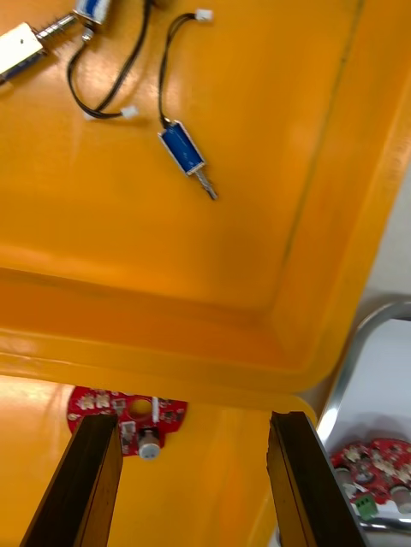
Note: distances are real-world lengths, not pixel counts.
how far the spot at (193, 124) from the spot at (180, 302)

0.120 m

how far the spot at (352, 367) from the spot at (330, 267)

0.098 m

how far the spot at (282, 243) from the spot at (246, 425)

0.150 m

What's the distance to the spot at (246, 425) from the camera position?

0.270 m

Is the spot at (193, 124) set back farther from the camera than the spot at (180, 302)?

Nope

